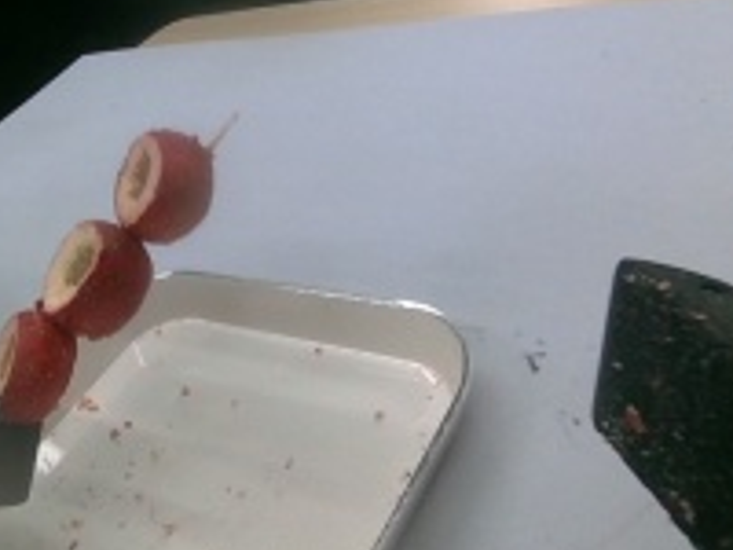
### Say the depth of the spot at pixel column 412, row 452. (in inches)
8.7 inches

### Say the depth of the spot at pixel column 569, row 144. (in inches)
12.5 inches

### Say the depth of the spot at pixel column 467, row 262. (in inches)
11.0 inches

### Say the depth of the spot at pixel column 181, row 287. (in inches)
11.6 inches

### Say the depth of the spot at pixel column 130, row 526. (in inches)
8.9 inches

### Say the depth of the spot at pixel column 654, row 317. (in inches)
3.7 inches

